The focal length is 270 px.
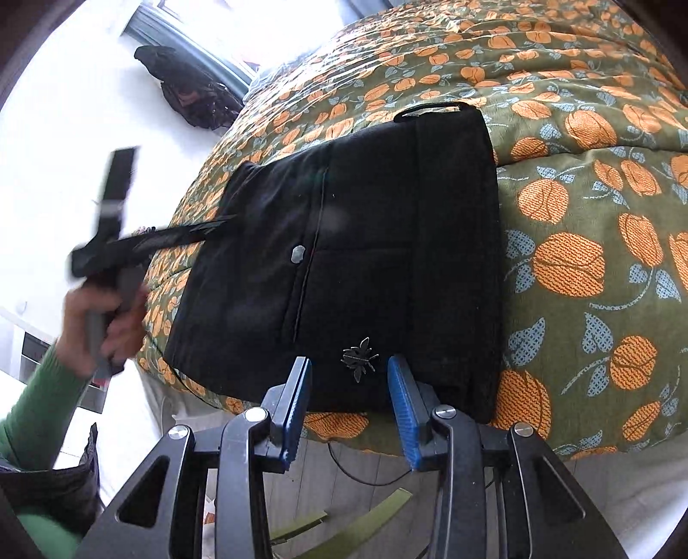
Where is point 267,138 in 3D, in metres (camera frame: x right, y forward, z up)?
(-0.154, 0.429, 0.297)

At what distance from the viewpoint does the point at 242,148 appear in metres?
0.48

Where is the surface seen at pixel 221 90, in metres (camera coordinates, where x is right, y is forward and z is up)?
(-1.198, 1.748, 1.928)

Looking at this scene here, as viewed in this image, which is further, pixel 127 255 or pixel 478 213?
pixel 127 255

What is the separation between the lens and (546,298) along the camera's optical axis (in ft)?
0.34

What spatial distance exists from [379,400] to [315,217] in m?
0.12

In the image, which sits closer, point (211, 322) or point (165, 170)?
point (211, 322)

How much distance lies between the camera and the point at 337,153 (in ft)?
0.54

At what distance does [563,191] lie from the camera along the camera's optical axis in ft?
0.36

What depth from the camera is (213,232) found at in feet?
0.70

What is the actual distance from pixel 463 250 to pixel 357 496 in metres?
0.67

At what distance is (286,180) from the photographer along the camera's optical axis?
0.20 metres

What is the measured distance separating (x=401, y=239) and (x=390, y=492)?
0.61 meters

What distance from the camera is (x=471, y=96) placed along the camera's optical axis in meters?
0.20

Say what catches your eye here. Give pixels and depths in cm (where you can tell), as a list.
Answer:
- dark bag (188, 90)
- black pants (366, 240): 14.2 cm
- bedspread (580, 214)
- green sleeve (38, 413)

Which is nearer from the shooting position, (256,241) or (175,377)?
(256,241)

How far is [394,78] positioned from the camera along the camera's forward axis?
0.949 ft

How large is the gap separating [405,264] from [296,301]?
0.07 m
